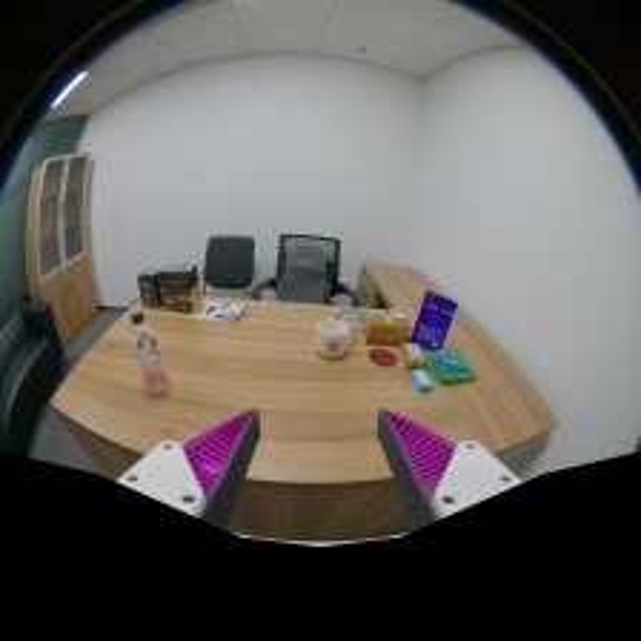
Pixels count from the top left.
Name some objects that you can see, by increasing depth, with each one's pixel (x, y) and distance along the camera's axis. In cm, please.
1. pink bottle: [141, 336], 41.9 cm
2. blue small packet: [422, 382], 63.6 cm
3. white mug: [333, 339], 68.2 cm
4. green packet: [450, 364], 69.7 cm
5. dark red coaster: [379, 356], 75.8 cm
6. orange brown box: [150, 279], 77.6 cm
7. dark brown box: [175, 276], 77.7 cm
8. purple box: [436, 313], 77.9 cm
9. orange brown box: [384, 330], 79.1 cm
10. orange brown box: [173, 299], 81.4 cm
11. magazine: [218, 310], 89.6 cm
12. magazine: [350, 316], 98.2 cm
13. wooden cabinet: [370, 296], 147.5 cm
14. black office chair: [307, 267], 154.2 cm
15. black office chair: [230, 258], 170.7 cm

